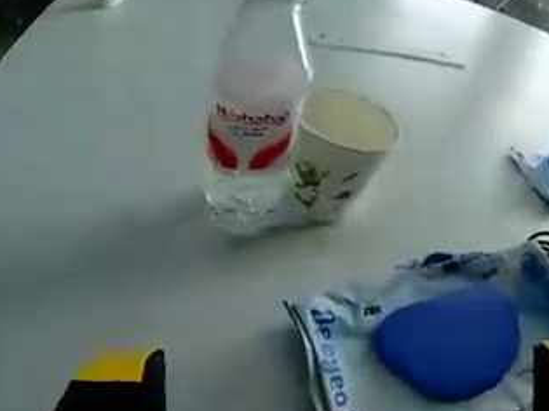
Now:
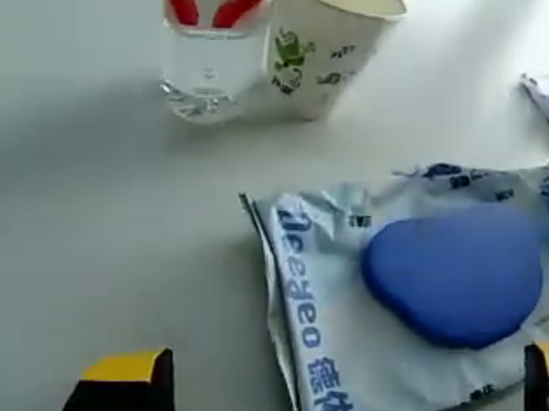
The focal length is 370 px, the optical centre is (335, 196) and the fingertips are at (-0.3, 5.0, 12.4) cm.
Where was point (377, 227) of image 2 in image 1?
[385, 313]
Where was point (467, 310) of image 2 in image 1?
[457, 370]
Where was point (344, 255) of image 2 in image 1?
[361, 337]
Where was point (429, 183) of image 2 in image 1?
[426, 271]
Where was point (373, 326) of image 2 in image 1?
[386, 388]
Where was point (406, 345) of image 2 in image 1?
[411, 401]
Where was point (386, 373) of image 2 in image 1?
out of view
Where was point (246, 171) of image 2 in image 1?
[279, 275]
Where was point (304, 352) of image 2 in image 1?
[335, 409]
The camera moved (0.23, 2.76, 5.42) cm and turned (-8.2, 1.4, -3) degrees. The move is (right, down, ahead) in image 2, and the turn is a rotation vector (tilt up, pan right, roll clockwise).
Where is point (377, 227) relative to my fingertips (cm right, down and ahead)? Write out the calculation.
Same point in image 1: (385, 313)
Lens distortion: too large to triangulate
Depth by eye ≈ 18.3 cm
Right of the camera = (x - centre x) * depth / focal length = (377 - 335) * 18.3 / 370 = 2.1 cm
Down from the camera = (y - centre y) * depth / focal length = (227 - 196) * 18.3 / 370 = 1.5 cm
Offset = (right, down, depth) - fingertips = (2.1, 1.5, 18.3) - (-0.3, 5.0, 12.4) = (2.4, -3.5, 5.9) cm
Would the fingertips close on that exact spot? no
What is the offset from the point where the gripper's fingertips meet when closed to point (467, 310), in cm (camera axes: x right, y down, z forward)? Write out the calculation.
Same point in image 1: (457, 370)
Lens distortion: too large to triangulate
Depth by eye ≈ 16.1 cm
Right of the camera ≈ 6.2 cm
Down from the camera ≈ 5.4 cm
Offset = (right, down, depth) - fingertips = (6.2, 5.4, 16.1) - (-0.3, 5.0, 12.4) = (6.5, 0.4, 3.7) cm
Would the fingertips close on that exact spot? no
